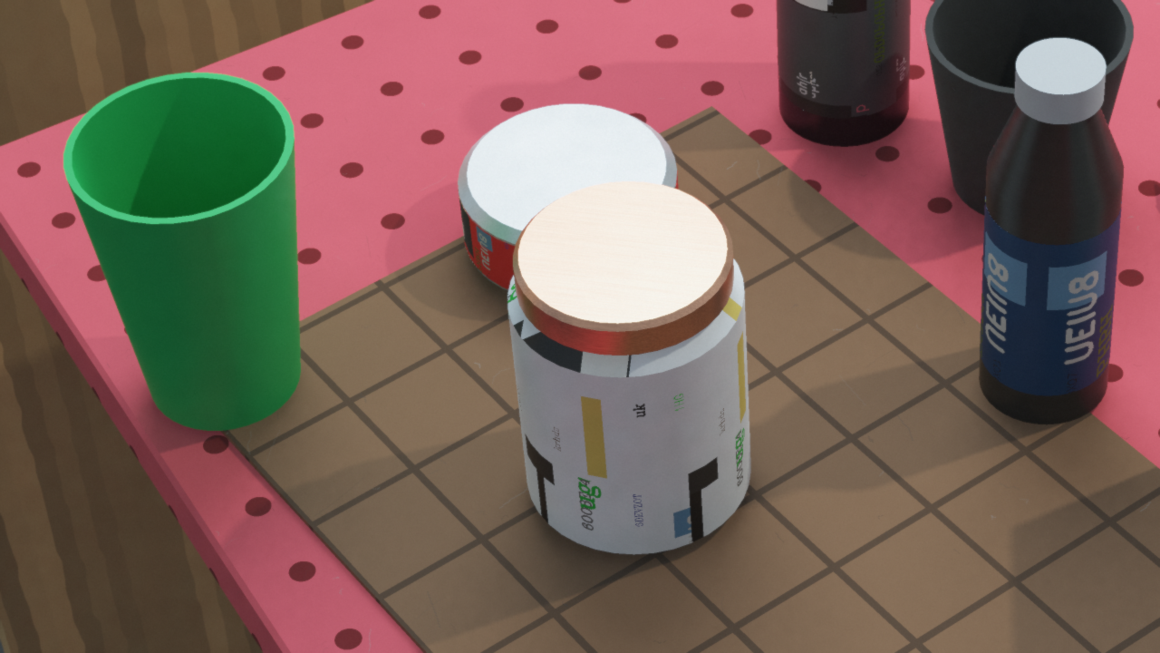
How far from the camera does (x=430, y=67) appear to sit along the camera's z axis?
129.7 cm

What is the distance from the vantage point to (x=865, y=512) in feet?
3.598

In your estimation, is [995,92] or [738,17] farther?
[738,17]

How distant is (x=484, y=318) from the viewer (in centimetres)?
118.2

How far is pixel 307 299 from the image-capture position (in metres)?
1.199

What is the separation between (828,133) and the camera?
124.1 cm

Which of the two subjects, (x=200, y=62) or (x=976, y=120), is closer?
(x=976, y=120)

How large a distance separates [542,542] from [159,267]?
6.55 inches

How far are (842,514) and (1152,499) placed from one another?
0.110m

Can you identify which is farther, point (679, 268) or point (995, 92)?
point (995, 92)

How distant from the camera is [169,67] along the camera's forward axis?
4.975 ft

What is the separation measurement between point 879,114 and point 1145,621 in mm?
271

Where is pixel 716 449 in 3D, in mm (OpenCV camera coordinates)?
(47, 42, 1062)

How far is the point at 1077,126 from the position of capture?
3.407ft

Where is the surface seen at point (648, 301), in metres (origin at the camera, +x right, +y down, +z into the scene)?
(0.023, -0.008, 1.017)

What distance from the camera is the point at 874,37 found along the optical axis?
1.208 meters

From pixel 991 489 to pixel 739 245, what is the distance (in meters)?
0.160
